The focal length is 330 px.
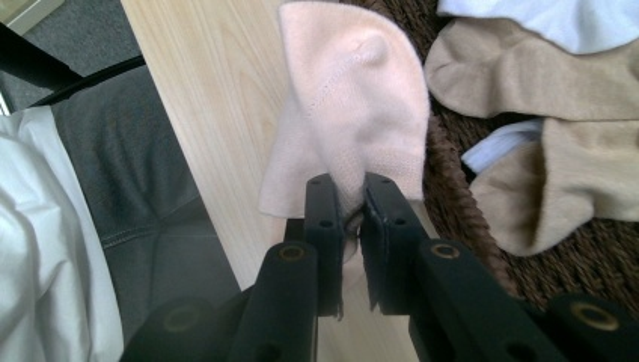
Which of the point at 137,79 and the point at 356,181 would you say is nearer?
the point at 356,181

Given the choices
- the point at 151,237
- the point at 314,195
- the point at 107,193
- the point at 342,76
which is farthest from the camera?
the point at 151,237

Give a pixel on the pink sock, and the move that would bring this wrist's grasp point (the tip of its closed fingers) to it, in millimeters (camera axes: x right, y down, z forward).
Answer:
(354, 97), offset (5, -39, 13)

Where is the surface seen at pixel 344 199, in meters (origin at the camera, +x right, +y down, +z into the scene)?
(0.009, 0.007, 0.114)

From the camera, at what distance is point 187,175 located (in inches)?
14.75

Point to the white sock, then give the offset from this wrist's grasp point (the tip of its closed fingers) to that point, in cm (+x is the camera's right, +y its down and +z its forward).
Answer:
(573, 18), offset (13.9, -10.1, 7.7)

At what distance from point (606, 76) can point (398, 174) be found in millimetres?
151

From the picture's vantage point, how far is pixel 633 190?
16.8 cm

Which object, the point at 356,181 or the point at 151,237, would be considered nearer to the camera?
the point at 356,181

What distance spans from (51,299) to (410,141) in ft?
1.217

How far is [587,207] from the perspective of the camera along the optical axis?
0.176 meters

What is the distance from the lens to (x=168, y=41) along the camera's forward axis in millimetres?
264

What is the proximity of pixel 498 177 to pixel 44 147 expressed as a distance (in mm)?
431

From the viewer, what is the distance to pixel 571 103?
18.8cm

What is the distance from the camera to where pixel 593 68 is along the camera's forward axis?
187 millimetres

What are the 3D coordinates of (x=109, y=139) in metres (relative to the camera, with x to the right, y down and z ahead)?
(-0.224, -0.044, 0.348)

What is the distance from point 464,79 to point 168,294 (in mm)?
362

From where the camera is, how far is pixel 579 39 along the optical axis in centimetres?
18.8

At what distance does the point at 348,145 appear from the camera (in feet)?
0.401
